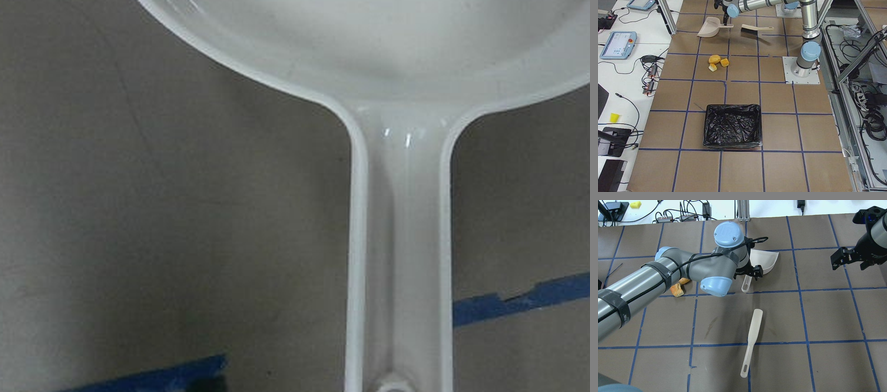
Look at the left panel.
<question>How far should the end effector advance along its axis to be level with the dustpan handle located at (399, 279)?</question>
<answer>Around 3.8 cm to go.</answer>
